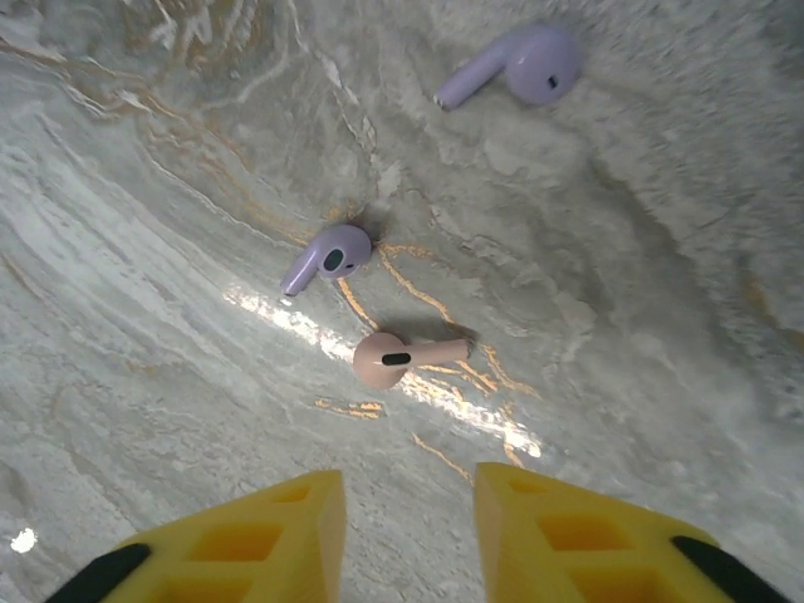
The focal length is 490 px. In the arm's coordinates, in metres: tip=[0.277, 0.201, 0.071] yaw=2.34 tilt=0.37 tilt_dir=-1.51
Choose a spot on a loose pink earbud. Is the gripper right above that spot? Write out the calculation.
Loose pink earbud: at (400, 358)
Where the gripper would land: (459, 385)
Error right in the image ≈ -0.014 m
Error up in the image ≈ 0.012 m
Image right, in the arm's axes = (cos(yaw), sin(yaw)) = (cos(2.34), sin(2.34)) = (-0.696, 0.718)
Image up, in the arm's axes = (-sin(yaw), cos(yaw)) = (-0.718, -0.696)
Move = error right * image right + error up * image up = -0.014 * (-0.696, 0.718) + 0.012 * (-0.718, -0.696) = (0.001, -0.018) m
Target = tip + move = (0.277, 0.201) + (0.001, -0.018) = (0.278, 0.183) m
Length of the move = sqrt(0.001^2 + (-0.018)^2) = 0.018 m
Lined up (within 0.02 m)? 0.018 < 0.02, so yes
